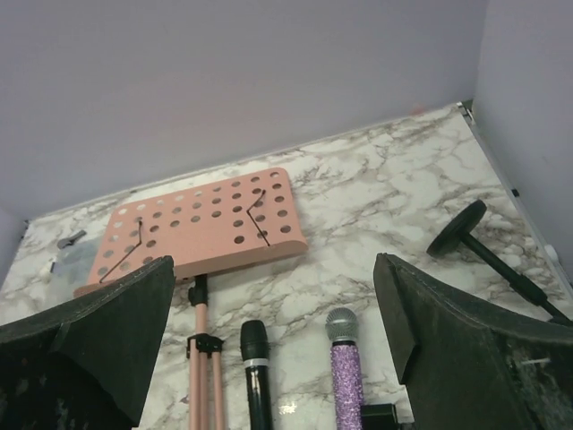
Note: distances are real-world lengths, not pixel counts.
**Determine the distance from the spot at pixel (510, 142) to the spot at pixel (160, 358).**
28.7 in.

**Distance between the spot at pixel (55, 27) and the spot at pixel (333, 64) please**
19.1 in.

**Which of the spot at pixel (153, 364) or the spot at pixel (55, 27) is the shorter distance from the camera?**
The spot at pixel (153, 364).

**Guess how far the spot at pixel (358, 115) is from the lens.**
30.1 in.

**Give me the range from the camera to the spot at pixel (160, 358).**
24.0 in.

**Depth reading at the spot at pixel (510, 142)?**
24.5 in.

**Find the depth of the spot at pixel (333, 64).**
26.3 in.

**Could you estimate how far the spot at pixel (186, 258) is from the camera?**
24.7 in.

